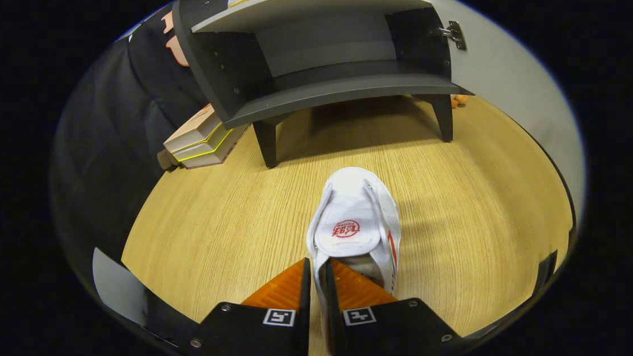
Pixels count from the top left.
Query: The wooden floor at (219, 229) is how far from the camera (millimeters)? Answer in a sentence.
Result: The wooden floor at (219, 229) sits 248 mm from the camera.
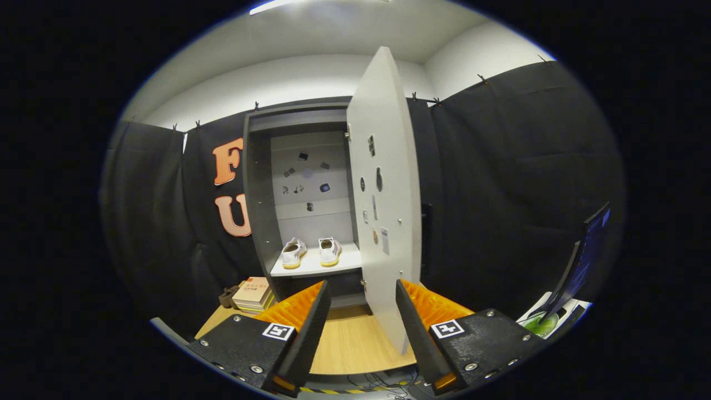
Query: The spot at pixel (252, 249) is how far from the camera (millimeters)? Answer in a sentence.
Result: The spot at pixel (252, 249) sits 933 mm from the camera.
